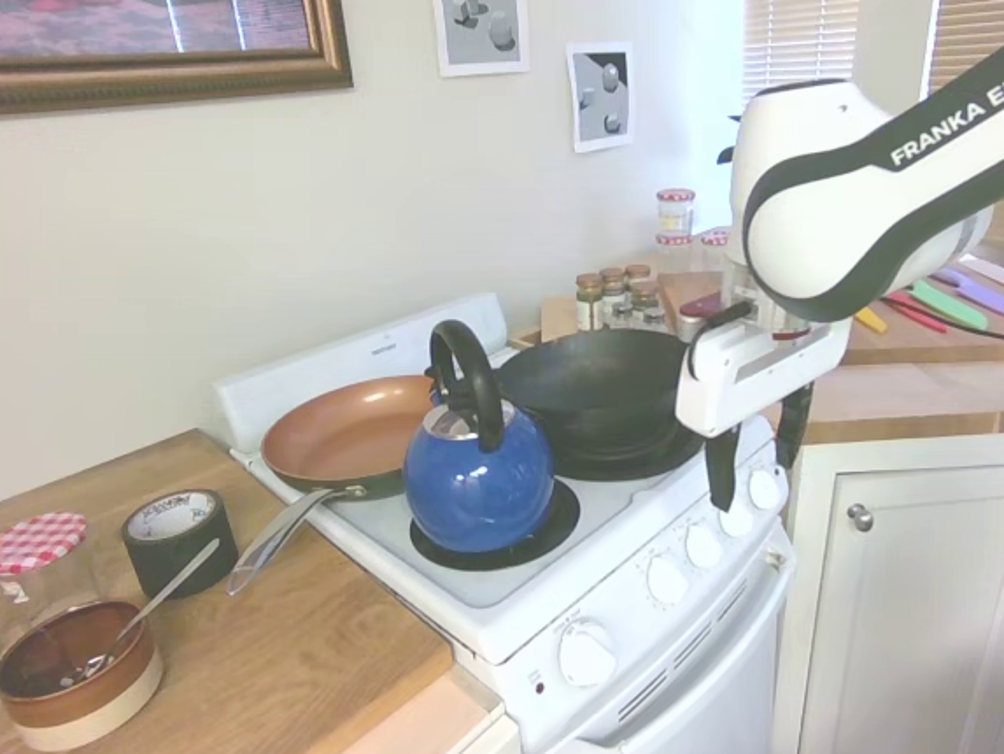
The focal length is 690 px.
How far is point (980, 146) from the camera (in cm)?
32.6
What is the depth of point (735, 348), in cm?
51.9
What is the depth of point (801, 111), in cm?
46.9
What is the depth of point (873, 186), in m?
0.361
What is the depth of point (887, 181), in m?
0.357
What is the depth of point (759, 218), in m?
0.411
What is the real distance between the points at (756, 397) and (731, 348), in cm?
6.6
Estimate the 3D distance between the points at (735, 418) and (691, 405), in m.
0.043
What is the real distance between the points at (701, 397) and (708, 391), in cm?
0.8
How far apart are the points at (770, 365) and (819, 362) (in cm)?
7.8
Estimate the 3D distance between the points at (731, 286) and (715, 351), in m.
0.063
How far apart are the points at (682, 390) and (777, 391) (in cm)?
9.5
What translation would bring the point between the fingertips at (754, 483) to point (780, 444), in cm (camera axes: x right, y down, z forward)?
3.0, -3.4, 1.4
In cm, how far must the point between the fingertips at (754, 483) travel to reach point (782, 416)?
6.8
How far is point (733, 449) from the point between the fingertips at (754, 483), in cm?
8.5
